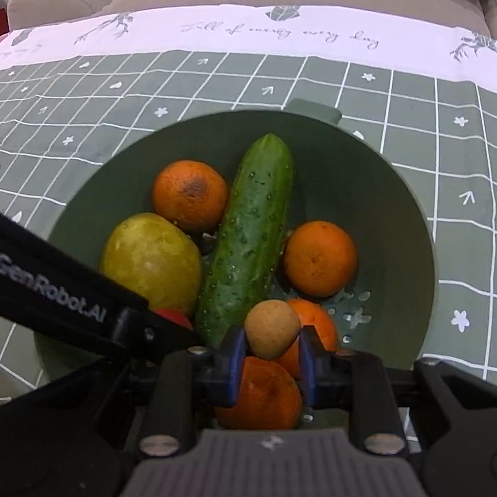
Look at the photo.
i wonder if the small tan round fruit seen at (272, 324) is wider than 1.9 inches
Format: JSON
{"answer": false}
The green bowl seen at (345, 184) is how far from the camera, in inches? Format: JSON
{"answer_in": 8.4}
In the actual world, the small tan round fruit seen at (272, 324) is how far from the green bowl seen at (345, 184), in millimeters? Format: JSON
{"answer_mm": 107}
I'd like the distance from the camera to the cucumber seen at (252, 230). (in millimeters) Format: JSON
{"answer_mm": 205}
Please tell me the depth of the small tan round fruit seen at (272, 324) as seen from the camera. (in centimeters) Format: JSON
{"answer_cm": 13.9}
